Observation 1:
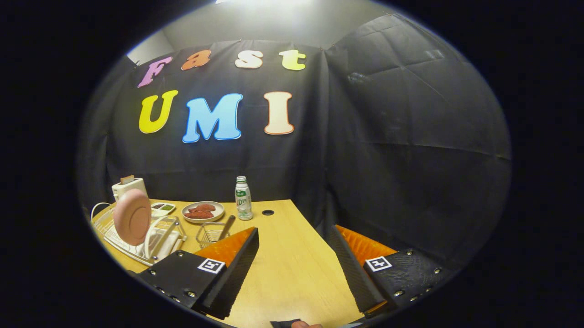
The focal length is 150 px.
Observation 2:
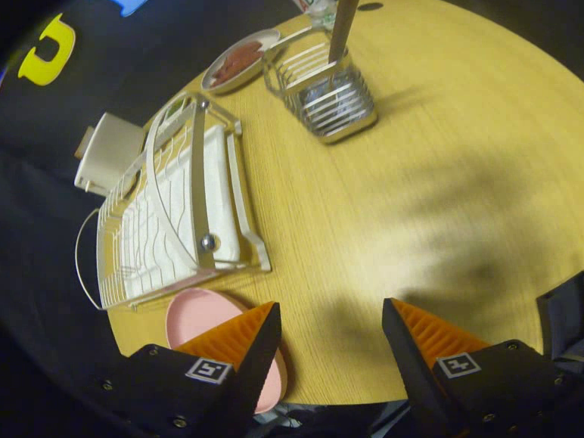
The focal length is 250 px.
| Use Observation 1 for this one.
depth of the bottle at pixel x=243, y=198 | 53.6cm |
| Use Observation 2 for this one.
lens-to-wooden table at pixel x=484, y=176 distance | 16.2cm |
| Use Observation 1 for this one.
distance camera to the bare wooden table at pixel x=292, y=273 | 27.3cm |
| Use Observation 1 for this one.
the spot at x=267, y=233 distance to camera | 44.8cm |
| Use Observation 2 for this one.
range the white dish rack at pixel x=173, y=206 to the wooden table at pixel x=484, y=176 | 41.9cm |
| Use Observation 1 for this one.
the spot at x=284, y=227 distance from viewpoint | 50.1cm |
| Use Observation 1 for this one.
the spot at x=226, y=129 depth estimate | 72.6cm |
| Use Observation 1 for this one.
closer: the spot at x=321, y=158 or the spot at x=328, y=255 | The spot at x=328, y=255 |
